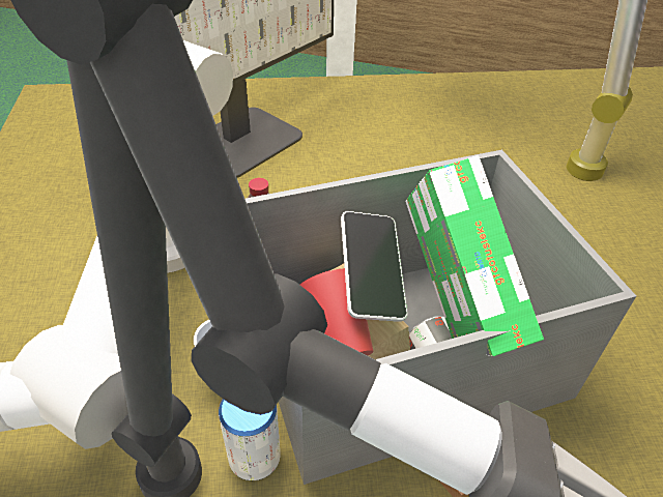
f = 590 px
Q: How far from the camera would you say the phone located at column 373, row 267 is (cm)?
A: 75.3 cm
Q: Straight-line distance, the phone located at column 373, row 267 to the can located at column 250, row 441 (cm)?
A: 26.0 cm
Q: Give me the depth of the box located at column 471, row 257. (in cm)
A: 64.0 cm
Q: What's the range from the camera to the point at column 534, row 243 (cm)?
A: 82.6 cm
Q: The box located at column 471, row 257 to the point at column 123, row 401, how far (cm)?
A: 41.3 cm
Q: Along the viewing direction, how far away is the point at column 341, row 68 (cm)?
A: 232.4 cm
